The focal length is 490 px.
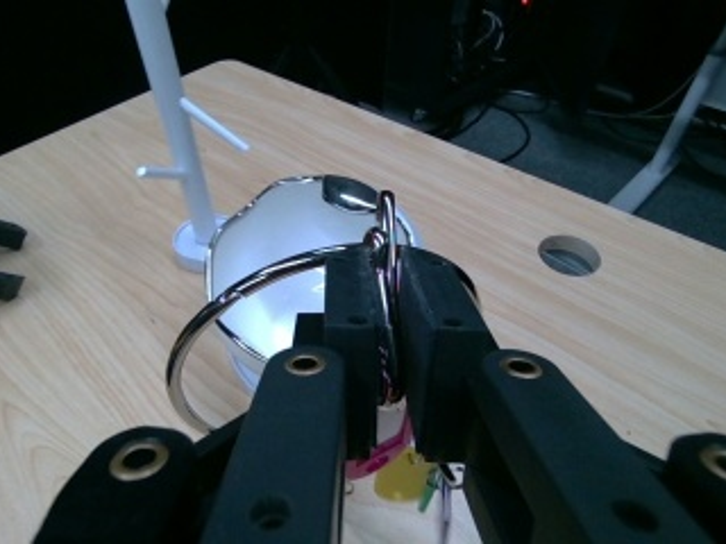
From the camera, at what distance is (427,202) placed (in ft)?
1.528

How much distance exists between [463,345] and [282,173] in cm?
44.7

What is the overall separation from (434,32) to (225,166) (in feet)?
4.030

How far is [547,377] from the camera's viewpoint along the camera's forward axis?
70 mm

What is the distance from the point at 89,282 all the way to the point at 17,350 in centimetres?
7.3

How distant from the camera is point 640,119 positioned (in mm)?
1760

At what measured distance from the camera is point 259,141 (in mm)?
542

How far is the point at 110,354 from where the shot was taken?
1.139 ft

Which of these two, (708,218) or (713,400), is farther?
(708,218)

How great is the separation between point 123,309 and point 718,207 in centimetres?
168.1

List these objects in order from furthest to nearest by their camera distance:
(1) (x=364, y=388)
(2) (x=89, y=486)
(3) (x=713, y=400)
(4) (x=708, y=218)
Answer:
1. (4) (x=708, y=218)
2. (3) (x=713, y=400)
3. (1) (x=364, y=388)
4. (2) (x=89, y=486)

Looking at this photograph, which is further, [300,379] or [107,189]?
[107,189]

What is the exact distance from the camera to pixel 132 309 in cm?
37.6

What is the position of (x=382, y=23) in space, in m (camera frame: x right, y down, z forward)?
(0.053, -0.689, 1.364)

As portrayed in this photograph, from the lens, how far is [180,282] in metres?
0.396

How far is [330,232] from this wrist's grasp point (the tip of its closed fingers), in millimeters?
231

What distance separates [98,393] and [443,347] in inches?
12.65

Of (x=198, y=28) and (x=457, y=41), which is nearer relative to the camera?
(x=198, y=28)

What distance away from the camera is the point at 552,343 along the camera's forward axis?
0.356m

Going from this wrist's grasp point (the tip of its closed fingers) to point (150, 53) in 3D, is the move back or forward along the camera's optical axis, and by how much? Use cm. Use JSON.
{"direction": "forward", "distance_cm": 18.4}

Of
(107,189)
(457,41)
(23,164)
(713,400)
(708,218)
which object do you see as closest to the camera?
(713,400)

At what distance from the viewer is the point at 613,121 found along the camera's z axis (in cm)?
181.4

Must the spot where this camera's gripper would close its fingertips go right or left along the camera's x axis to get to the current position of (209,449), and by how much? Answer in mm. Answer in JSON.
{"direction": "left", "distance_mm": 25}

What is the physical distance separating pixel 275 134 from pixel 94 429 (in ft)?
1.185

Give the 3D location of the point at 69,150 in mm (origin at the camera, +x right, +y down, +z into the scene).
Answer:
(-327, -135, 533)

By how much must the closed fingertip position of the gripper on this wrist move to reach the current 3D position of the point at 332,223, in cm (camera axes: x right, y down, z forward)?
(-2.5, -4.0, 22.2)

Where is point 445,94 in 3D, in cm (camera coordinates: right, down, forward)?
(28.3, -61.2, 170.3)
